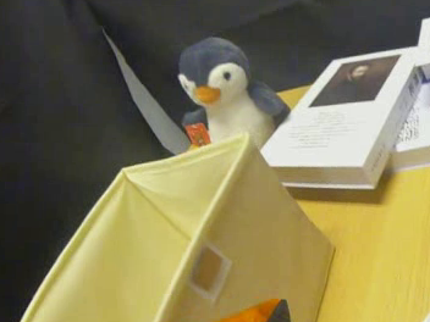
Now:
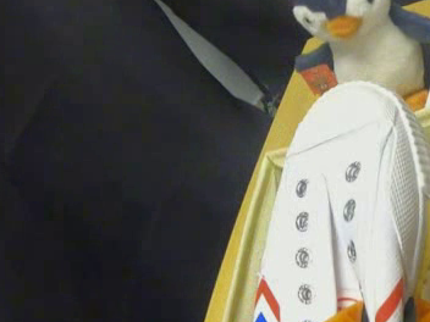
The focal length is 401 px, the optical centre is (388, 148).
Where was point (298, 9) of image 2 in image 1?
[181, 76]
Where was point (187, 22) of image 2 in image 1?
[134, 70]
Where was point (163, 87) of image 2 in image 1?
[101, 122]
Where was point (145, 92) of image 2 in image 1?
[86, 123]
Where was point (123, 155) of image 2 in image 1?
[55, 172]
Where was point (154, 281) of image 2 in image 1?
hidden
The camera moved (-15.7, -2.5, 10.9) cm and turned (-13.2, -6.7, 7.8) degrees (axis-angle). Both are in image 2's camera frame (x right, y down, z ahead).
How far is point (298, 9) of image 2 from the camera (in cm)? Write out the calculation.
In image 1: (181, 76)
Lens distortion: too large to triangulate
Estimated depth ≈ 38.9 cm
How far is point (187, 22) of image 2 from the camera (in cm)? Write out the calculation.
In image 1: (134, 70)
Lens distortion: too large to triangulate
Estimated depth ≈ 88.5 cm
